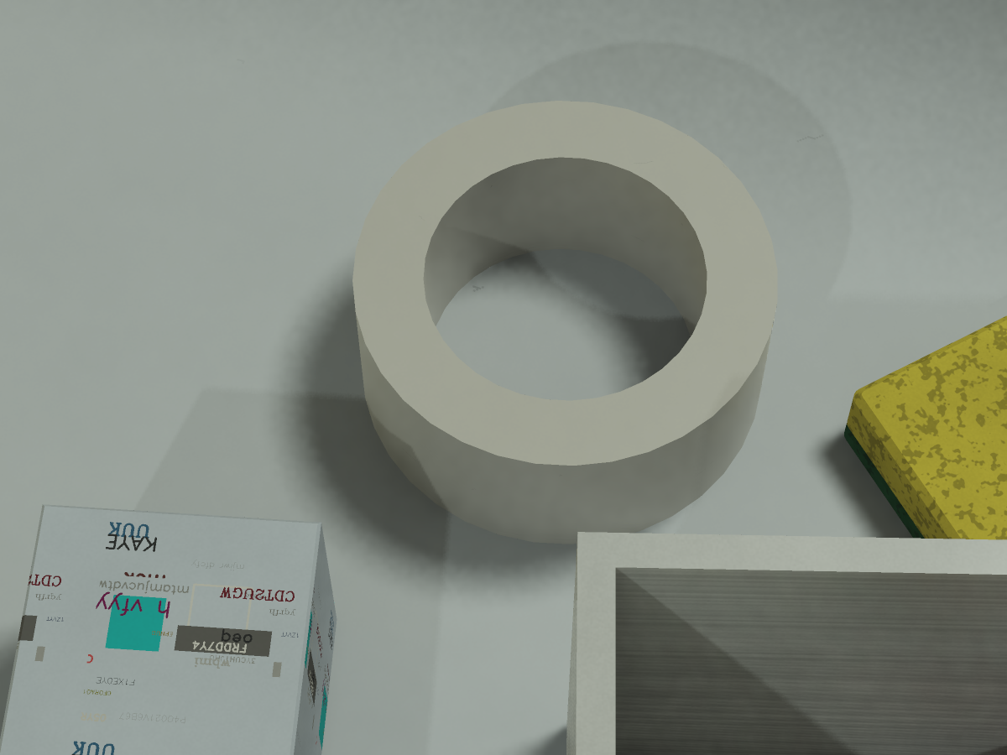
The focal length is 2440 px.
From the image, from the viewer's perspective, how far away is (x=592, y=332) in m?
0.70

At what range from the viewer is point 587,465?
2.055 ft

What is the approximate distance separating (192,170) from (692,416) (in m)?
0.18

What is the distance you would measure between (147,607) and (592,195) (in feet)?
0.59

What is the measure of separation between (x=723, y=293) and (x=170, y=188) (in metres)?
0.18

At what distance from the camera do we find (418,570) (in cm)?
66.4

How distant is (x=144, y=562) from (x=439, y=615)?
0.10 meters

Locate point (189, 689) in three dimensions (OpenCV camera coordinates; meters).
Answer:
(-0.075, 0.074, 0.581)

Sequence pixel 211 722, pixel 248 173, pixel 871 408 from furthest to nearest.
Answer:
pixel 248 173, pixel 871 408, pixel 211 722

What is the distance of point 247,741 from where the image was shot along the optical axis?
1.885 feet

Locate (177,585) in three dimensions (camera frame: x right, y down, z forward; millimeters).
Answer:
(-79, 51, 594)

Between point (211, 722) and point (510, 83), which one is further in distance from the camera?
point (510, 83)

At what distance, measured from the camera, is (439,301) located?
69.4 cm

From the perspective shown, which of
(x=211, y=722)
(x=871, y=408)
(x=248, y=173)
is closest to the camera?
(x=211, y=722)

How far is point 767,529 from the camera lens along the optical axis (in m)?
0.67

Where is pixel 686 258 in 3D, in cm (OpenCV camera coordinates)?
(5.1, -3.3, 67.7)

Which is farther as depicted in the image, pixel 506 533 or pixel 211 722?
pixel 506 533

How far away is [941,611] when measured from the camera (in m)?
0.55

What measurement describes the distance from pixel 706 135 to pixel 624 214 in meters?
0.06

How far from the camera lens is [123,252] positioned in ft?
2.34

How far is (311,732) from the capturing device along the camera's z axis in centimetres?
61.1

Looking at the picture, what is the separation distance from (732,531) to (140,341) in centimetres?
17.7
